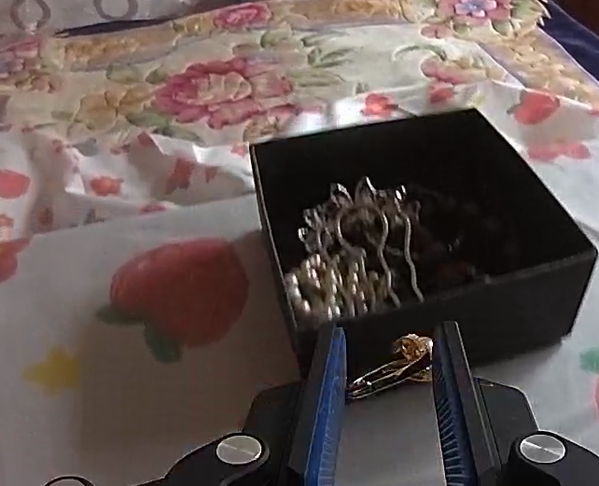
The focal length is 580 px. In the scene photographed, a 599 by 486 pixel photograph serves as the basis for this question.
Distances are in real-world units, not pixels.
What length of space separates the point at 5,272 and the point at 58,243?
39 millimetres

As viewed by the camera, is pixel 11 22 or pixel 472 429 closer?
pixel 472 429

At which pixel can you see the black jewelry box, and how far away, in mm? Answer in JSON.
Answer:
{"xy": [424, 234], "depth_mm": 280}

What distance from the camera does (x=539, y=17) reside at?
1.193 meters

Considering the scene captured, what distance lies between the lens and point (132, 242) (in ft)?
1.083

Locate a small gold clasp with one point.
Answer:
(393, 372)

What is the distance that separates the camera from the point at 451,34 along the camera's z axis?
1184 mm

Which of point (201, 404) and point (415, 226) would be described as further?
point (415, 226)

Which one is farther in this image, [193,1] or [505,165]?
[193,1]

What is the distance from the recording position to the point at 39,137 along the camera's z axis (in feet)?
3.071

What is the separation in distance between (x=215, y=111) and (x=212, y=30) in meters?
0.367

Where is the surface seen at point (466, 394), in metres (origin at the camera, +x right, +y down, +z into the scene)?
(0.028, 0.026, 0.093)

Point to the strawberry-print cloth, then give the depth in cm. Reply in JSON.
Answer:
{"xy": [169, 403], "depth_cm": 24.7}

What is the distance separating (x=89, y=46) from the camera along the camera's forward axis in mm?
1236

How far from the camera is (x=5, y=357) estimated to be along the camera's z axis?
0.887 ft

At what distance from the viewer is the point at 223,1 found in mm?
1955

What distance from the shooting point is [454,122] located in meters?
0.300

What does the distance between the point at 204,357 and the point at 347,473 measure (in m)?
0.088

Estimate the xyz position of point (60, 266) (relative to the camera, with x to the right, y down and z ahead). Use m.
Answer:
(-0.142, 0.016, 0.319)

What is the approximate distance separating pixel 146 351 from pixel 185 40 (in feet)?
3.635
